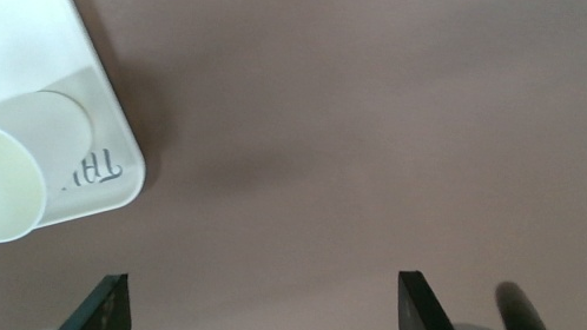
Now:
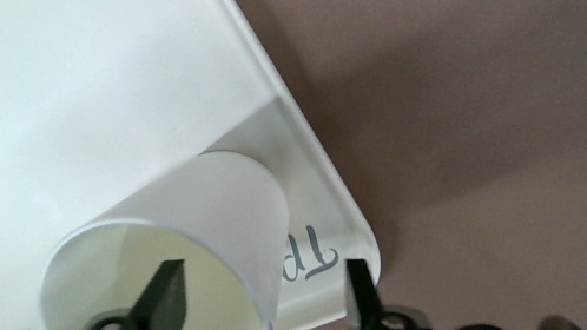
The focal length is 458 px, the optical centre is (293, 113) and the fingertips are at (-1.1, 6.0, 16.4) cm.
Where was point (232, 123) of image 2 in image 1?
[60, 76]
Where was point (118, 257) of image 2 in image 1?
out of view
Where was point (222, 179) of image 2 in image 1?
[46, 110]
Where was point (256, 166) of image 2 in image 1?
[72, 105]
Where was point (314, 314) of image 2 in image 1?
[101, 204]
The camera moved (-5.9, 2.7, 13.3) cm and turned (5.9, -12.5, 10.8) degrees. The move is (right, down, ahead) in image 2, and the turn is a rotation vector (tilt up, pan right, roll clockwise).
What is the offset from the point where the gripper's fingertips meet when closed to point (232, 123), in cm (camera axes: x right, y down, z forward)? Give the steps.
In image 1: (60, 76)
Lens distortion: small
With the camera's turn undone = (60, 76) rotated by (-5.9, 12.5, -10.8) degrees = (176, 156)
Disparity in x = 176 - 232 = -56 px
Pixels from centre = 176 - 293 = -117 px
Depth = (focal length · move right - pixels from centre · move ahead) / disparity = (458 · (-5.9) - (-117) · 13.3) / (-56) = (-2702.2 - (-1556.1)) / (-56) = -1146.1 / (-56) = 20.5 cm
Right of the camera = (x - centre x) · depth / focal length = (232 - 293) · 20.5 / 458 = -2.7 cm
Down from the camera = (y - centre y) · depth / focal length = (123 - 113) · 20.5 / 458 = 0.4 cm
Offset = (right, down, depth) - fingertips = (-2.7, 0.4, 20.5) - (-1.1, 6.0, 16.4) = (-1.6, -5.6, 4.1) cm
If I closed now, would that point be between the fingertips? no
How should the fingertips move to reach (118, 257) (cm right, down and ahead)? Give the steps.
In image 1: out of view, so can't triangulate
Estimated depth ≈ 17.0 cm
Right of the camera = (x - centre x) · depth / focal length = (118 - 293) · 17.0 / 458 = -6.5 cm
Down from the camera = (y - centre y) · depth / focal length = (257 - 113) · 17.0 / 458 = 5.3 cm
Offset = (right, down, depth) - fingertips = (-6.5, 5.3, 17.0) - (-1.1, 6.0, 16.4) = (-5.4, -0.7, 0.6) cm
If I closed now, would that point be between the fingertips? no
